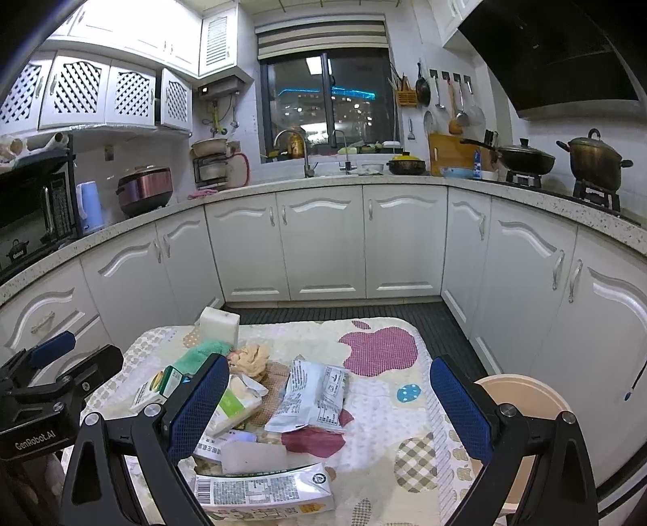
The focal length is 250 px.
the plain white block @ (253,457) compared to the grey-white foil snack bag @ (313,399), nearer:
the plain white block
the spot at pixel (423,230) camera distance:
127.1 cm
the round beige plastic basin @ (522,395) depth from viewpoint:
33.3 cm
farther target (the spot at pixel (155,214), the spot at pixel (461,435)):
the spot at pixel (155,214)
the spot at pixel (217,266) depth value:
147.5 cm
the spot at pixel (187,306) z distance from camera:
115.8 cm
the spot at pixel (521,388) / the spot at pixel (423,230) distance:
107.7 cm
